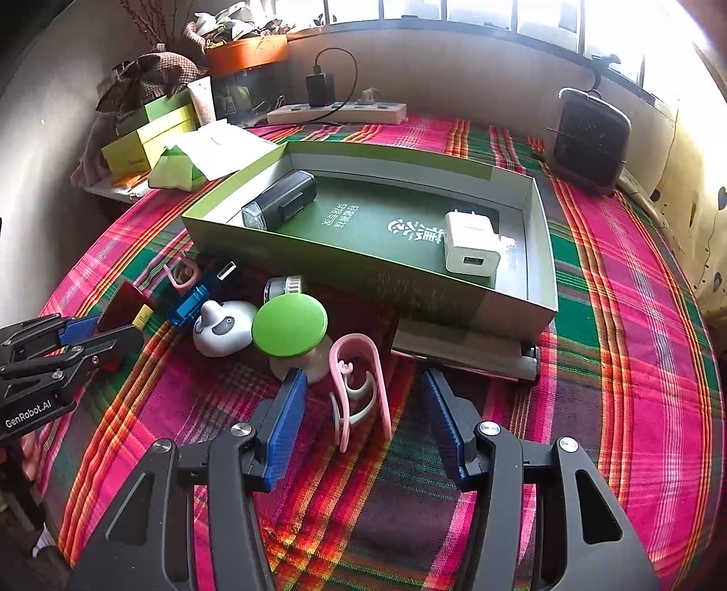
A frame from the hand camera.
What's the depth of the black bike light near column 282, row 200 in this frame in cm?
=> 19.0 cm
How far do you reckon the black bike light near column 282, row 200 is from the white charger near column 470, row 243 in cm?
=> 13.5 cm
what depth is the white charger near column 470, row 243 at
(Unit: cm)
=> 15.4 cm
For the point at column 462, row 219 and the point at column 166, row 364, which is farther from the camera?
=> the point at column 462, row 219
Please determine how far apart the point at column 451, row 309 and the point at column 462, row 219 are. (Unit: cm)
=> 7.2 cm
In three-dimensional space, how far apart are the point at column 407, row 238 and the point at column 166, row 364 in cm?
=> 17.9 cm
